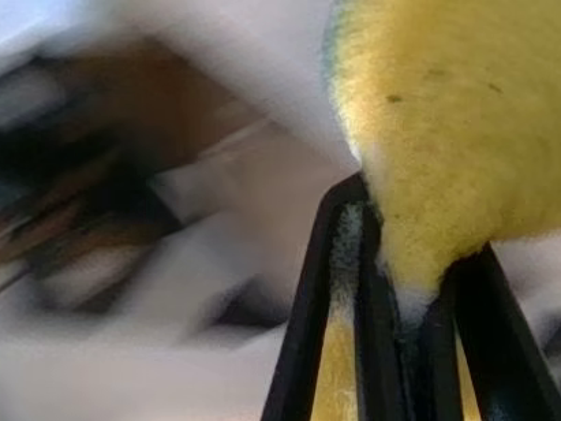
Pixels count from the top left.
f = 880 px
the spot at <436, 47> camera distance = 4.6 inches
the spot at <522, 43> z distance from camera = 4.6 inches
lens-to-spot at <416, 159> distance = 4.6 inches
